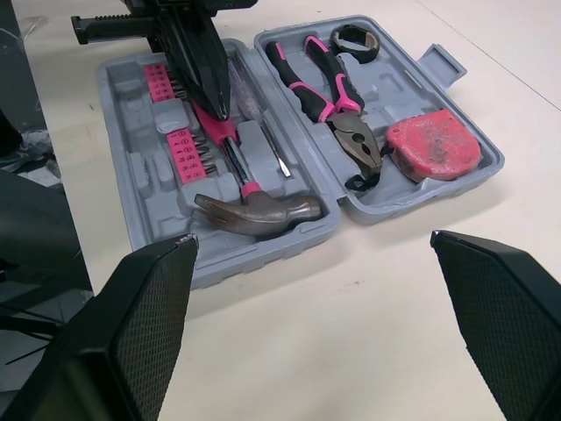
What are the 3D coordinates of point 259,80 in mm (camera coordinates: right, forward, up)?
(-18, 270, 106)

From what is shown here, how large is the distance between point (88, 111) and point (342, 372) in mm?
256

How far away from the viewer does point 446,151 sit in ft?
0.76

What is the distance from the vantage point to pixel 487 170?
0.23 metres

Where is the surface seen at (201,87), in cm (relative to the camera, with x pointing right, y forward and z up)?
(-5.0, 20.9, 7.8)

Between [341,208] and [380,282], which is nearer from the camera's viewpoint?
[380,282]

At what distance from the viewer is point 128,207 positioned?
0.20 m

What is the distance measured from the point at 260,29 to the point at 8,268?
346mm

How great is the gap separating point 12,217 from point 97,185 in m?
0.16

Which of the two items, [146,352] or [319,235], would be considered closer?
[146,352]

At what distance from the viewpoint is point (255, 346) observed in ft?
0.58

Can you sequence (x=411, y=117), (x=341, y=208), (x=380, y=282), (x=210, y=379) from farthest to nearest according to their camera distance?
(x=411, y=117), (x=341, y=208), (x=380, y=282), (x=210, y=379)

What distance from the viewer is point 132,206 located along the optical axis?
0.20 m

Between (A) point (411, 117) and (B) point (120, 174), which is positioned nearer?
(B) point (120, 174)

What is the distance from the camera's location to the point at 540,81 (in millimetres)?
320

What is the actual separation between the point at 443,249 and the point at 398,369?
0.11 m

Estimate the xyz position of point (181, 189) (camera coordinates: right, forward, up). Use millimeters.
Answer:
(-63, 214, 15)

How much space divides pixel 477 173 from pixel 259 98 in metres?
0.16

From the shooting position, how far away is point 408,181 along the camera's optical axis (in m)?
0.23

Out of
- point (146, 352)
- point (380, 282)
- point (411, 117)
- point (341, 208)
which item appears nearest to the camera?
point (146, 352)

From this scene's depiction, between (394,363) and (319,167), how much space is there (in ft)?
0.40

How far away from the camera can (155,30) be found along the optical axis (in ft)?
0.74

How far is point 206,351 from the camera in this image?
17.4 centimetres
